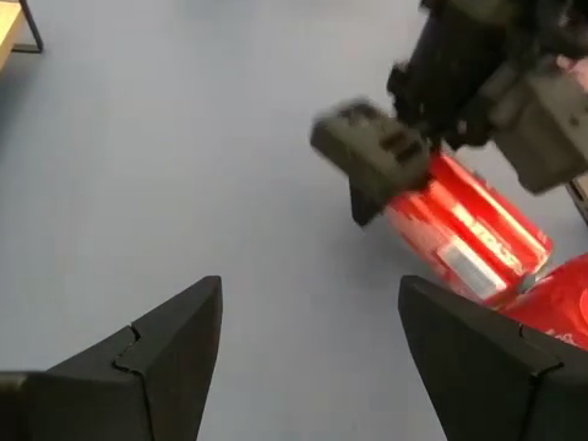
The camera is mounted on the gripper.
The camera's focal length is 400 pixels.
Relative to the camera, the spot at x=436, y=77 sits at a depth of 21.1 cm.
Relative to the camera, the spot at x=544, y=20 sits at a depth of 17.5 cm.
Relative to the camera, the spot at x=210, y=131 sits at a depth of 34.8 cm.
Relative to the camera, the spot at x=190, y=316 sits at a depth of 7.8 cm.
Relative to the camera, the spot at x=544, y=174 sits at a depth of 19.3 cm.
Relative to the camera, the spot at x=388, y=407 sits at a depth of 24.5 cm.
